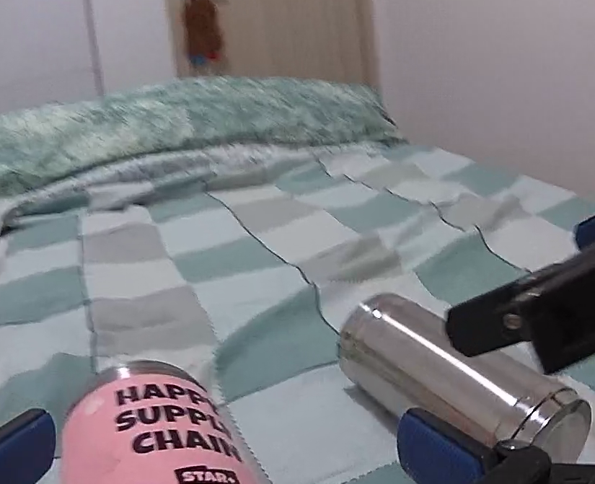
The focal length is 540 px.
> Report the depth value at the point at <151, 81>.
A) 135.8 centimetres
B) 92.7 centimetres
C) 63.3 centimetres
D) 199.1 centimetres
D
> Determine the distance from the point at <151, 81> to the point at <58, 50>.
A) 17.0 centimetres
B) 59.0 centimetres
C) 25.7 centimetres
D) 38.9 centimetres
D
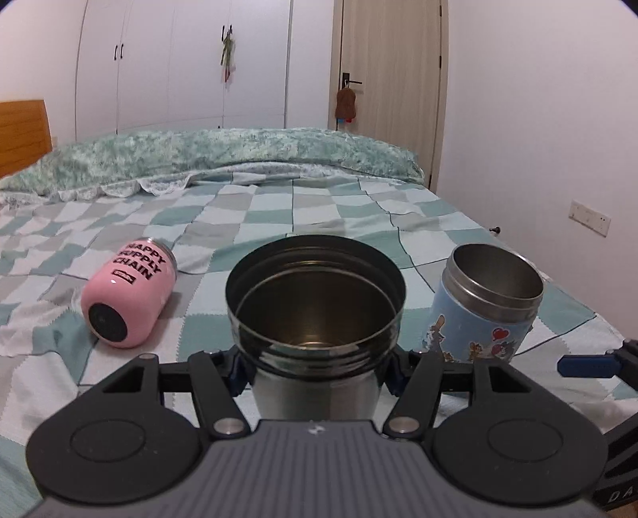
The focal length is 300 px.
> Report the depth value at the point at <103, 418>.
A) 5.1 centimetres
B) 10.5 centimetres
A
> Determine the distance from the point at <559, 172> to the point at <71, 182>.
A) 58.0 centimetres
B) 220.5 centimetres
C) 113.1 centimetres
B
